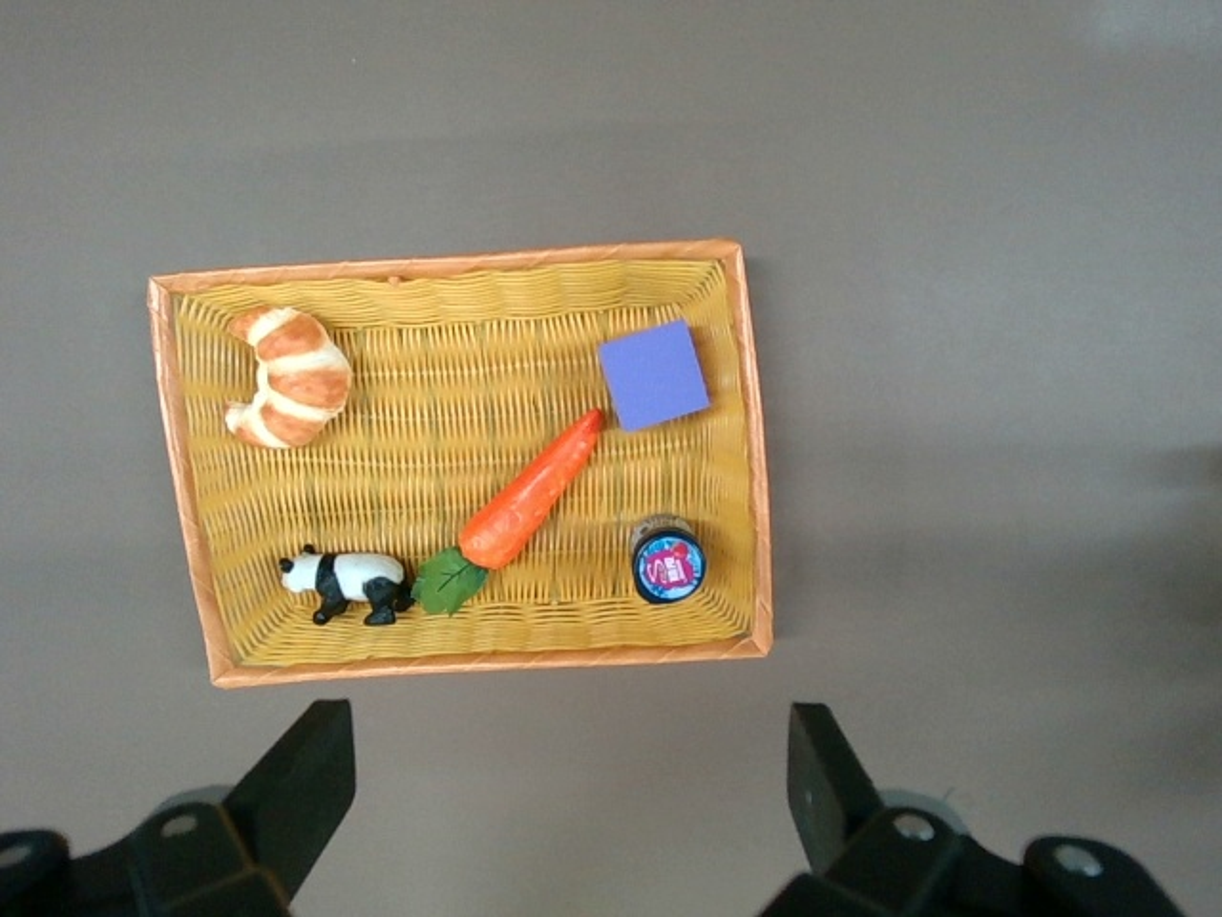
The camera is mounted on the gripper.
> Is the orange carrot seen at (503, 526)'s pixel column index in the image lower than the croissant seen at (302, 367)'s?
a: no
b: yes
a
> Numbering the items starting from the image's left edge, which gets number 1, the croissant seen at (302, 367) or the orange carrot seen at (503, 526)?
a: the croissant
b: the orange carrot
a
